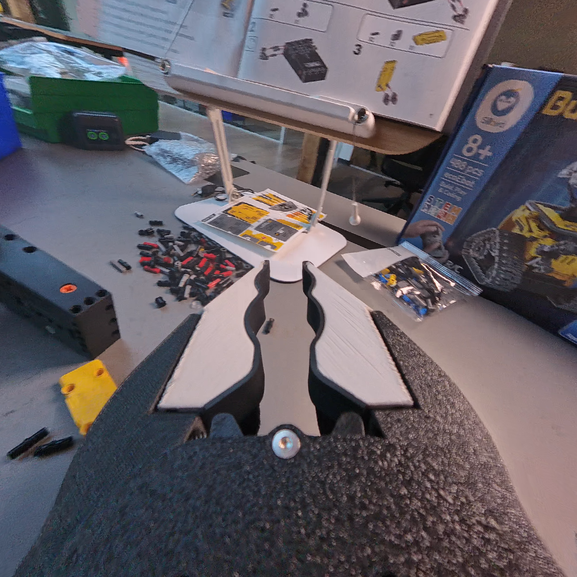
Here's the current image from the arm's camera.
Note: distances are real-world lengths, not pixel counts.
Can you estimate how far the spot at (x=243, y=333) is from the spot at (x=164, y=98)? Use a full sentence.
The distance from the spot at (x=164, y=98) to the spot at (x=243, y=333) is 6.440 metres.

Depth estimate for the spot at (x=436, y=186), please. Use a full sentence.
The spot at (x=436, y=186) lies at roughly 0.324 metres from the camera.

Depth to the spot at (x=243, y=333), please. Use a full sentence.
The camera sees the spot at (x=243, y=333) at a depth of 0.085 metres.

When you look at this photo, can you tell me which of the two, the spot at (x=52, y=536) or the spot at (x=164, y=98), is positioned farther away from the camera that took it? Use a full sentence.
Ranking the spot at (x=52, y=536) and the spot at (x=164, y=98) by depth, the farther comes out as the spot at (x=164, y=98).

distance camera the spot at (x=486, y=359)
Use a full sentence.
Seen from the camera, the spot at (x=486, y=359) lies at a depth of 0.245 metres.

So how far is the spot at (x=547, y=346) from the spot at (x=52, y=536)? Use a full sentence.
Going straight from the spot at (x=547, y=346) to the spot at (x=52, y=536) covers 0.409 metres.

